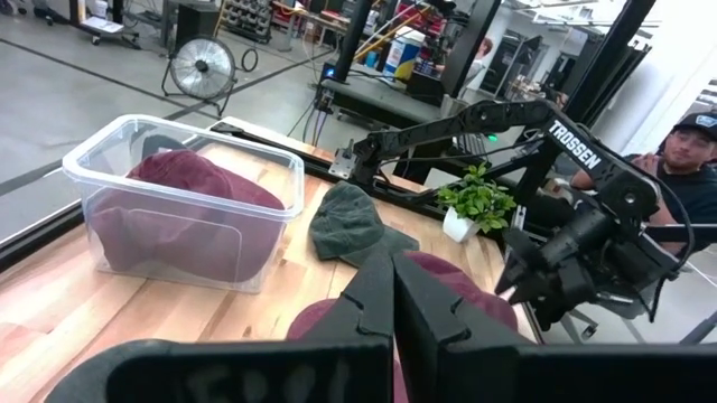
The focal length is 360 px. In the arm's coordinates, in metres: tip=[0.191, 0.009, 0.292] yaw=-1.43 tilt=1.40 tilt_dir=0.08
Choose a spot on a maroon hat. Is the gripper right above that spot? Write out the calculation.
Maroon hat: pixel (215, 242)
Going straight down, the gripper lands: below the picture
Offset right in the picture ≈ -0.118 m
Offset up in the picture ≈ 0.263 m
Picture right, in the arm's axes = (cos(yaw), sin(yaw)) = (cos(-1.43), sin(-1.43)) = (0.140, -0.990)
Picture up, in the arm's axes = (-sin(yaw), cos(yaw)) = (0.990, 0.140)
Move = offset right × picture right + offset up × picture up = -0.118 × (0.140, -0.990) + 0.263 × (0.990, 0.140) = (0.244, 0.154) m
Target = tip + move = (0.191, 0.009) + (0.244, 0.154) = (0.435, 0.163) m
Length of the move = √(0.244² + 0.154²) = 0.289 m
Lined up (within 0.02 m)? 0.289 ≥ 0.02, so no
